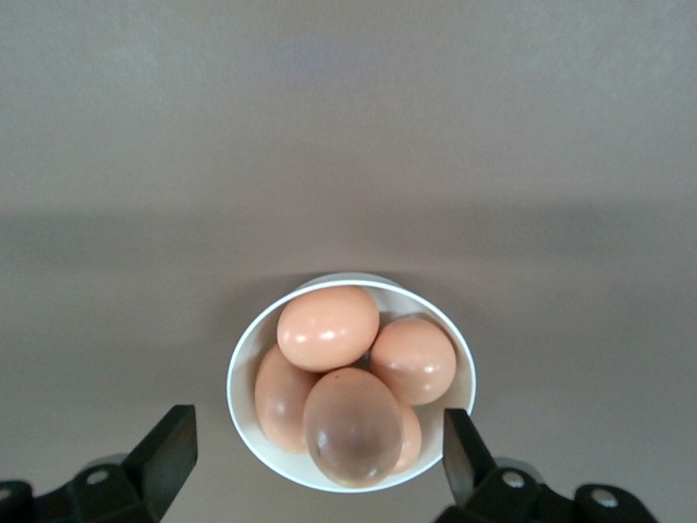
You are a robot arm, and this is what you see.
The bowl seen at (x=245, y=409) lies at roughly 212 millimetres from the camera.
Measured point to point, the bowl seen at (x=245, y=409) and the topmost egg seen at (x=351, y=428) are 68 millimetres apart.
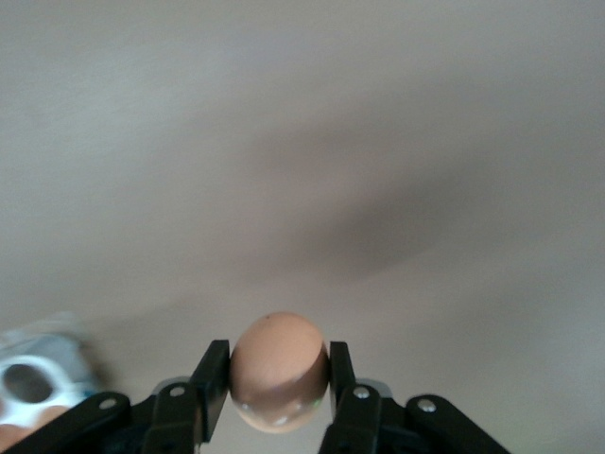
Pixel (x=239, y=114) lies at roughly 263 millimetres from the camera.
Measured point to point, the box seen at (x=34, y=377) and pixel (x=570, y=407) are 505 millimetres apart.
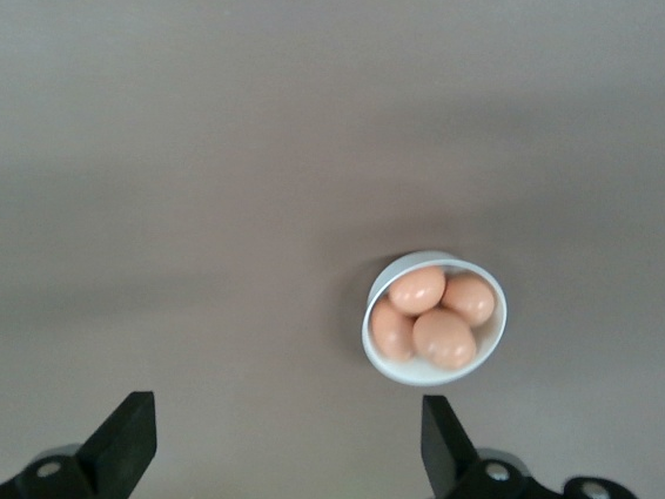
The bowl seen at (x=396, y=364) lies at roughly 394 millimetres from the camera.
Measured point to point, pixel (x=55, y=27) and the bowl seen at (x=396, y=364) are 364 millimetres apart.
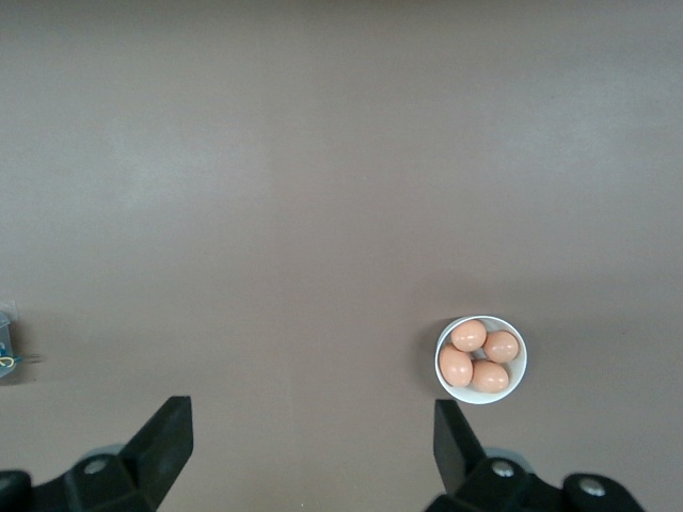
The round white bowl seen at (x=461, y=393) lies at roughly 541 millimetres from the camera.
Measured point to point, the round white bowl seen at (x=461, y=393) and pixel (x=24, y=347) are 615 millimetres apart.
